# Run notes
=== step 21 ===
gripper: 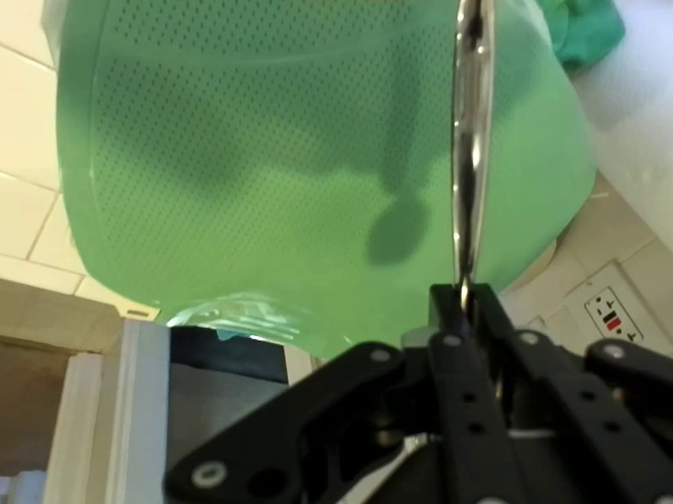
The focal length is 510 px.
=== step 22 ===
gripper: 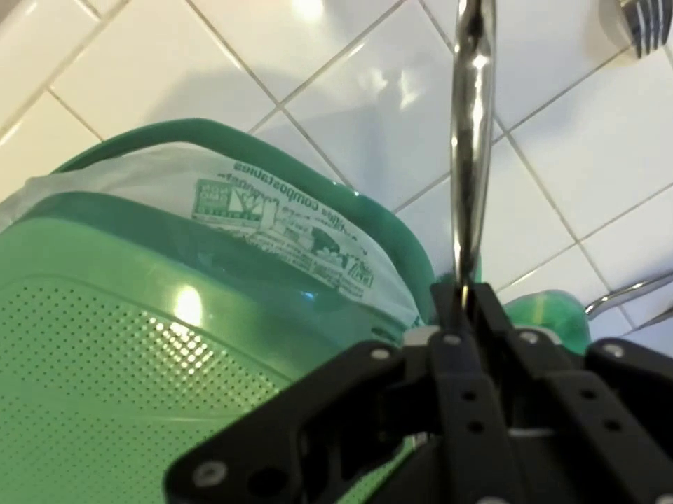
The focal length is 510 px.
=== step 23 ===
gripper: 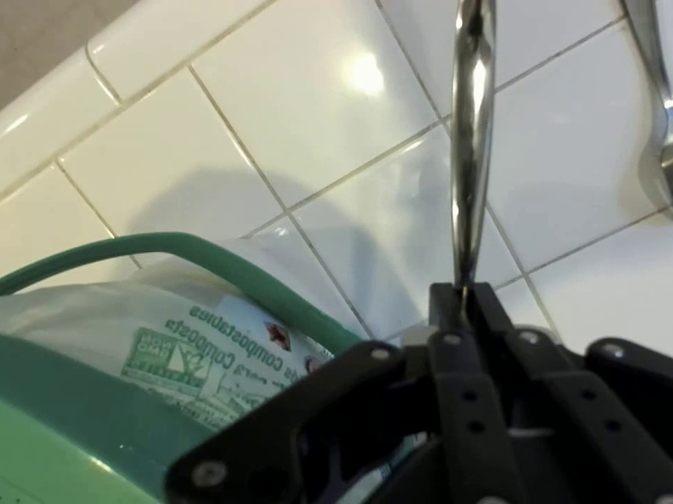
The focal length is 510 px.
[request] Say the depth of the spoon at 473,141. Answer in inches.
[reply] 5.9 inches
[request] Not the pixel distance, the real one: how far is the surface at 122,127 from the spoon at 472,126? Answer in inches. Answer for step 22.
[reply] 11.6 inches
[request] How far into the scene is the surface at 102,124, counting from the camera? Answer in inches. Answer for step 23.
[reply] 13.1 inches
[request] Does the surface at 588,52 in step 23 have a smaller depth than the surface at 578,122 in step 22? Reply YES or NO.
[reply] YES
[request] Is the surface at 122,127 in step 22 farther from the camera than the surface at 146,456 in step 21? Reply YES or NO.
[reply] NO
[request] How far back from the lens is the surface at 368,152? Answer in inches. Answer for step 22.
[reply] 14.6 inches
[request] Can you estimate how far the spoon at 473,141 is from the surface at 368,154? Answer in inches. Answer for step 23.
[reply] 6.6 inches
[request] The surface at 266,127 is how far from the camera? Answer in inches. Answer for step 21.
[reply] 7.9 inches
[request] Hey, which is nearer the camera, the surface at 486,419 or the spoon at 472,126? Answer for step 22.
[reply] the surface at 486,419
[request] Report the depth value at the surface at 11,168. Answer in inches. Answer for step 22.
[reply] 15.3 inches
